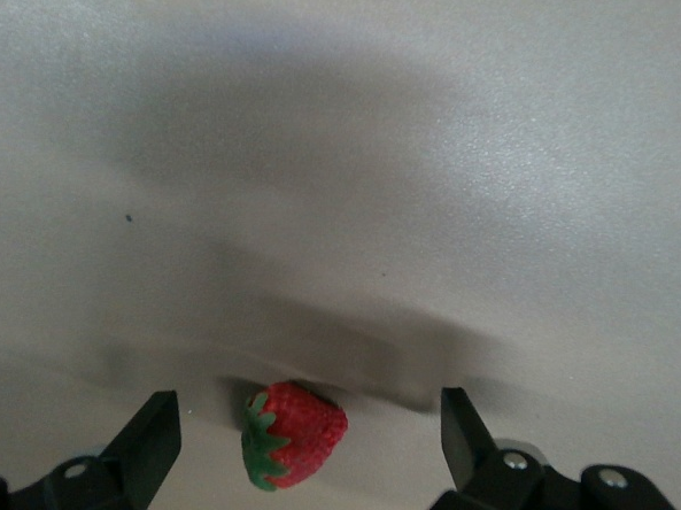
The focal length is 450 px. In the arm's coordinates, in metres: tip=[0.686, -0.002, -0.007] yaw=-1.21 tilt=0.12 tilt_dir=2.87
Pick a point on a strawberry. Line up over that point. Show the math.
Strawberry: at (293, 432)
Where the gripper would land: (311, 397)
Gap right in the image ≈ -0.002 m
Gap up in the image ≈ 0.006 m, ignoring height (the point only appears below the landing spot because of the viewpoint)
Image right, in the arm's axes = (cos(yaw), sin(yaw)) = (cos(-1.21), sin(-1.21)) = (0.353, -0.936)
Image up, in the arm's axes = (-sin(yaw), cos(yaw)) = (0.936, 0.353)
Move = gap right * image right + gap up * image up = -0.002 * (0.353, -0.936) + 0.006 * (0.936, 0.353) = (0.005, 0.004) m
Target = tip + move = (0.686, -0.002) + (0.005, 0.004) = (0.691, 0.002) m
Length of the move = sqrt(0.005^2 + 0.004^2) = 0.006 m
Lined up before the move (within 0.02 m)? 0.006 < 0.02, so yes
